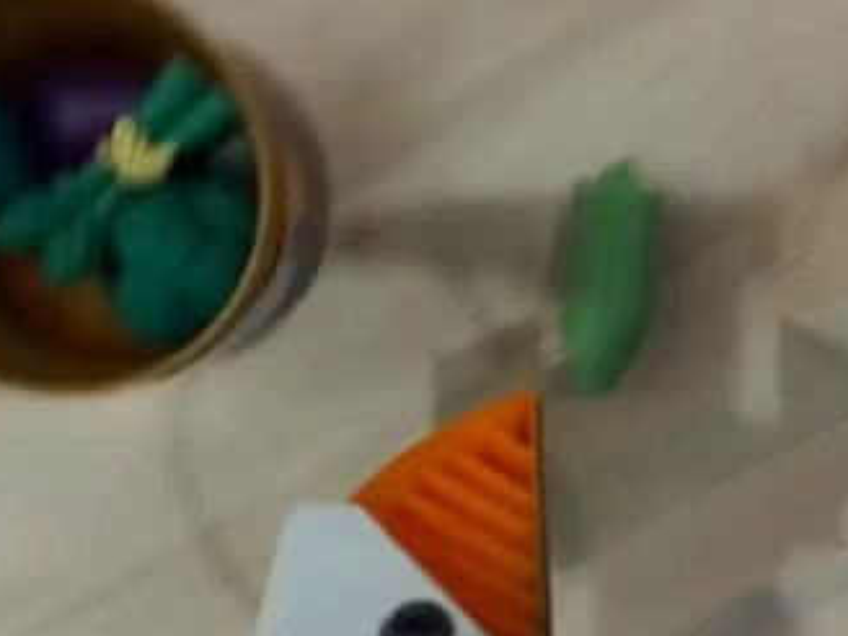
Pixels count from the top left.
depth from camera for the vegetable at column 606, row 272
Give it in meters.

0.360

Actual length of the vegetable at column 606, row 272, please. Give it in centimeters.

9.2

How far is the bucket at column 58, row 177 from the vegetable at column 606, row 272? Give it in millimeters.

212

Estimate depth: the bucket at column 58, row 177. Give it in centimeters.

35.9

